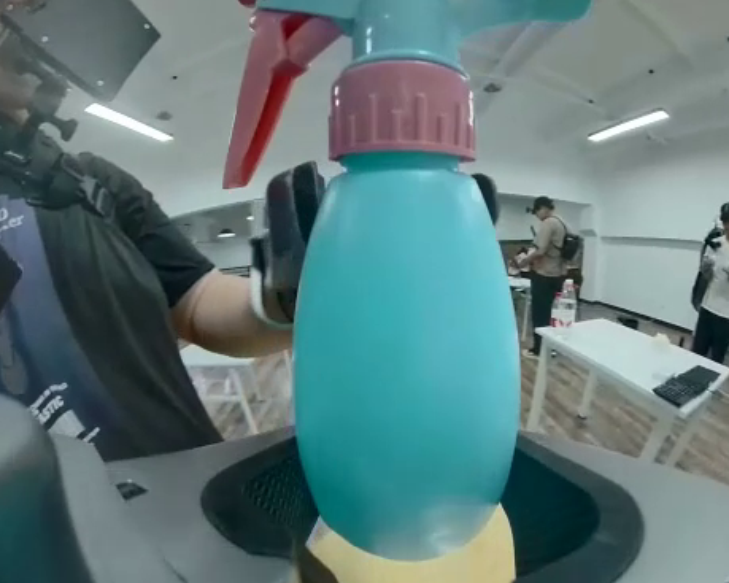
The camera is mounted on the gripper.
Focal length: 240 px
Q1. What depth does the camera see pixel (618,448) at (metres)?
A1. about 0.860 metres

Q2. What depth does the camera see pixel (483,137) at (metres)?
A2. about 3.610 metres

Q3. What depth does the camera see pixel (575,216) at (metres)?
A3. about 4.206 metres

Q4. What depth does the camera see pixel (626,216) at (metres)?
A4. about 2.970 metres

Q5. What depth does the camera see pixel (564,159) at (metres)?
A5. about 3.543 metres

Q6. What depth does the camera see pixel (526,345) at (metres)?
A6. about 2.722 metres

